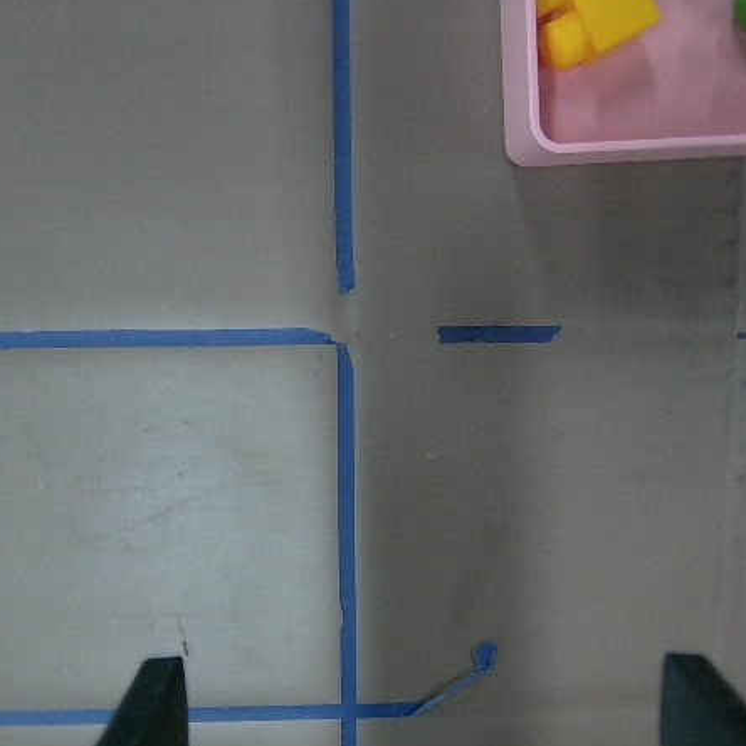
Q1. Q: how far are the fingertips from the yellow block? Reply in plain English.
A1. My estimate: 37.7 centimetres.

